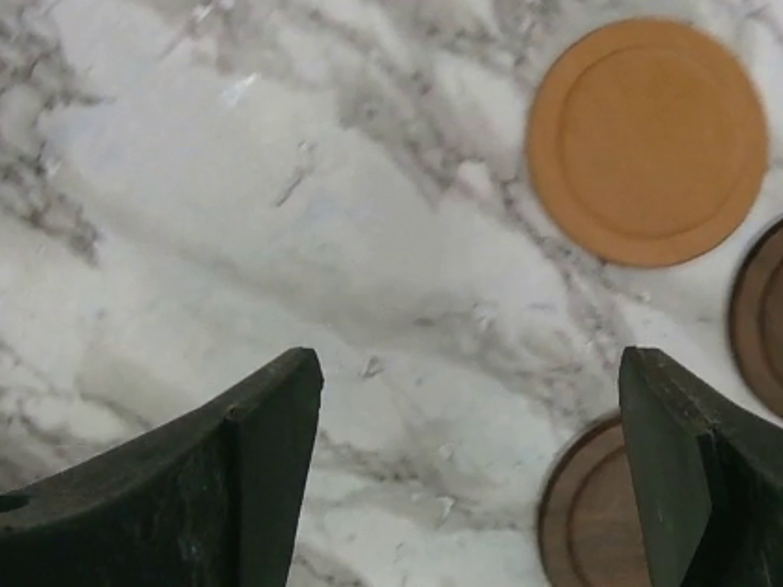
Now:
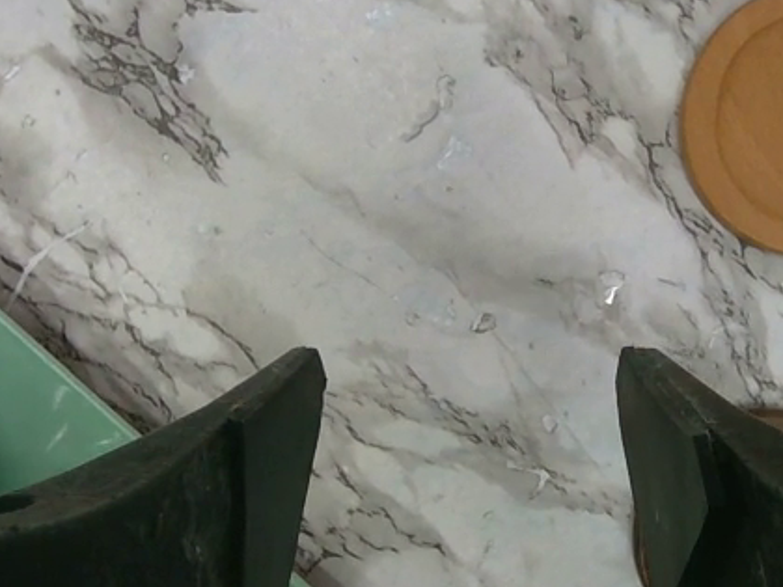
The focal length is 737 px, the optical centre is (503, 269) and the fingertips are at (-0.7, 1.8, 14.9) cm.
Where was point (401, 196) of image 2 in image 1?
[277, 259]
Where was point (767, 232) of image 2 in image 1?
[621, 248]
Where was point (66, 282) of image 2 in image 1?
out of view
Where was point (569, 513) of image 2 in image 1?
[477, 534]
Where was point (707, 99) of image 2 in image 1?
[549, 135]
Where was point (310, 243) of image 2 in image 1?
[195, 314]
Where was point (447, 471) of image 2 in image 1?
[356, 511]
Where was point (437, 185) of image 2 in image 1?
[310, 244]
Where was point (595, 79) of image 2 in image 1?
[445, 128]
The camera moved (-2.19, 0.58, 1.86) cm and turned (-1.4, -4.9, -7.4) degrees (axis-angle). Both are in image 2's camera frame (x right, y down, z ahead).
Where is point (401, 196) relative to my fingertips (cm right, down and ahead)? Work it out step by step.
Match in image 1: (277, 259)
Lens distortion: small
With the camera's turn undone = (277, 259) rotated by (1.4, 4.9, 7.4) degrees = (348, 217)
Parallax in x = 348 - 401 = -53 px
Pixels from centre = 348 - 503 = -155 px
Depth = (focal length · move right - pixels from centre · move ahead) / parallax = (737 · (-2.19) - (-155) · 1.86) / (-53) = (-1614.03 - (-288.3)) / (-53) = -1325.73 / (-53) = 25.0 cm
Right of the camera = (x - centre x) · depth / focal length = (401 - 503) · 25.0 / 737 = -3.5 cm
Down from the camera = (y - centre y) · depth / focal length = (196 - 269) · 25.0 / 737 = -2.5 cm
Offset = (right, down, depth) - fingertips = (-3.5, -2.5, 25.0) - (-0.7, 1.8, 14.9) = (-2.8, -4.3, 10.1) cm
If I closed now, would that point be between the fingertips? no
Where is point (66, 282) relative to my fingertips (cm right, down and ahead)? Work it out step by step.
Match in image 1: out of view, so can't triangulate
Depth by eye ≈ 25.2 cm
Right of the camera ≈ -15.1 cm
Down from the camera ≈ 0.4 cm
Offset = (right, down, depth) - fingertips = (-15.1, 0.4, 25.2) - (-0.7, 1.8, 14.9) = (-14.4, -1.4, 10.3) cm
If I closed now, would that point be between the fingertips? no
